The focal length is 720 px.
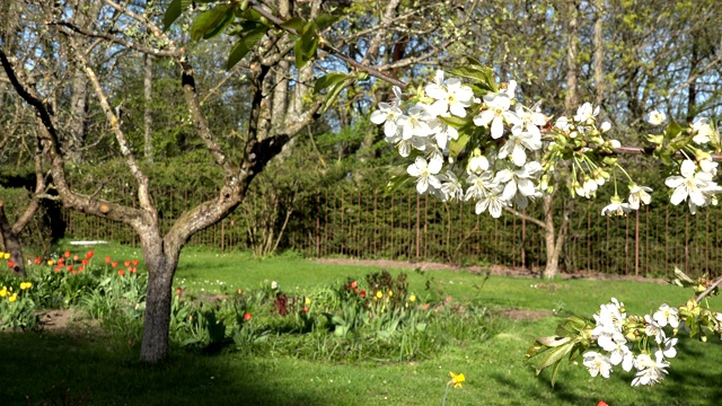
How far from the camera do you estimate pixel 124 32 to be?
4.79 metres

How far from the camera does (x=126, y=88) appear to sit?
795 inches

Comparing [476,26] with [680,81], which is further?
[680,81]

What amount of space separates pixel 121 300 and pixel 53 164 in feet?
6.28

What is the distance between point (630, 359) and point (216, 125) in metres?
20.6

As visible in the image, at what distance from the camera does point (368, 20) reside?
17.4 metres

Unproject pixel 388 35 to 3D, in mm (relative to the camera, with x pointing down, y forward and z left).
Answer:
(-1845, 7906, -304)

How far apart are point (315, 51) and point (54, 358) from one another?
447cm

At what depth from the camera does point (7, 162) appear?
728 inches

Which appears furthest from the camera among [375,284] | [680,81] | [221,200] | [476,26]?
[680,81]

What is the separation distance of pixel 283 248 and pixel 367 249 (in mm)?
1731

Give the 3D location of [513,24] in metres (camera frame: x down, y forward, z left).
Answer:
(-2.89, 11.59, -2.47)

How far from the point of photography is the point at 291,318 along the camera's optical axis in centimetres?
634

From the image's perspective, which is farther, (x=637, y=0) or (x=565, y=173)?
(x=637, y=0)

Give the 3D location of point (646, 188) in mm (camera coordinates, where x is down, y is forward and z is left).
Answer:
(-27, 1396, -556)

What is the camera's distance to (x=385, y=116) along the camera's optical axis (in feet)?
4.05

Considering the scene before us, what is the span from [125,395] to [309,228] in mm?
9886

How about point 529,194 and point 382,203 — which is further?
point 382,203

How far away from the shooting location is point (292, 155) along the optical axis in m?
14.9

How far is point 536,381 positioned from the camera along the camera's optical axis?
4.99 m

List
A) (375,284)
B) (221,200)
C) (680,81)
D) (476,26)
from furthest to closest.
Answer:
(680,81) → (476,26) → (375,284) → (221,200)

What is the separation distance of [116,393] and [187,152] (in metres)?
15.5

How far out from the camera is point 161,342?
4762 mm
